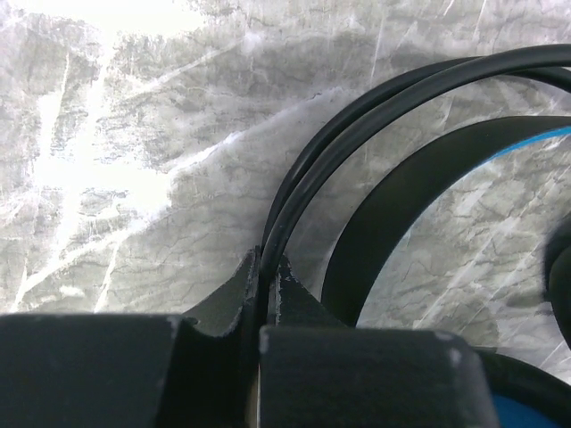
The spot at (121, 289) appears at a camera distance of 6 in.
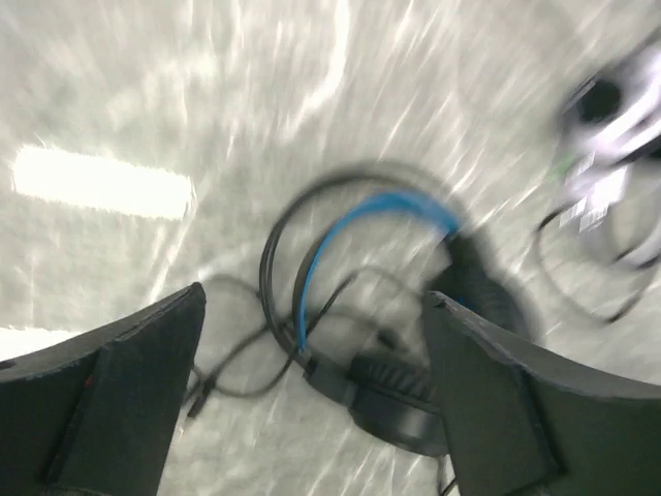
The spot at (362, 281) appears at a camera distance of 14 in.
